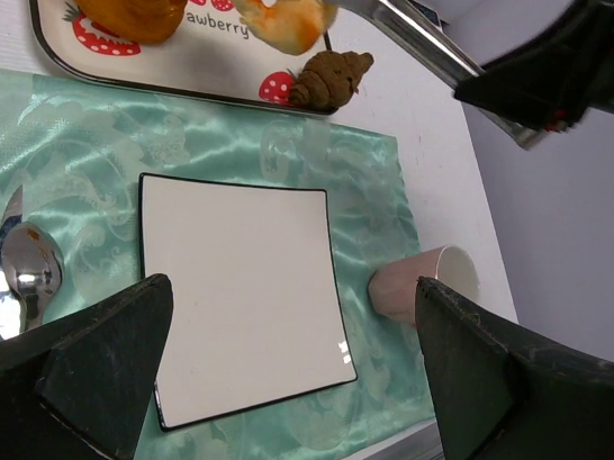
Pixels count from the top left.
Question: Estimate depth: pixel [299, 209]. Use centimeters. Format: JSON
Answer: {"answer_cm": 48.7}

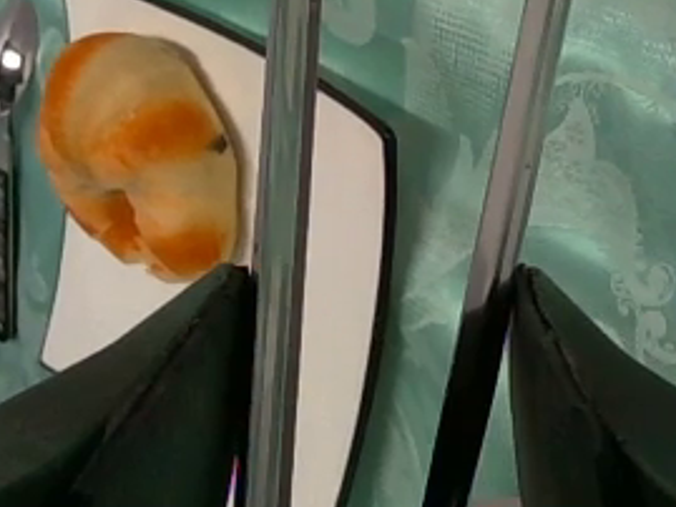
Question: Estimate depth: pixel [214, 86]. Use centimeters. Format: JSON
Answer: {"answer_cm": 39.4}

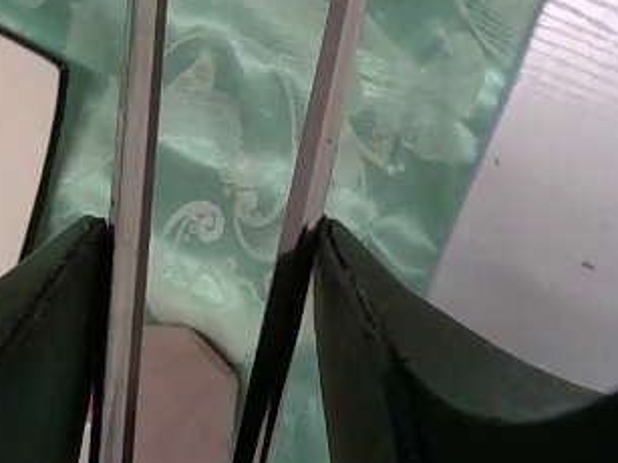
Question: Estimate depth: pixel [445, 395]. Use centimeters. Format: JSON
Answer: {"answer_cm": 7.1}

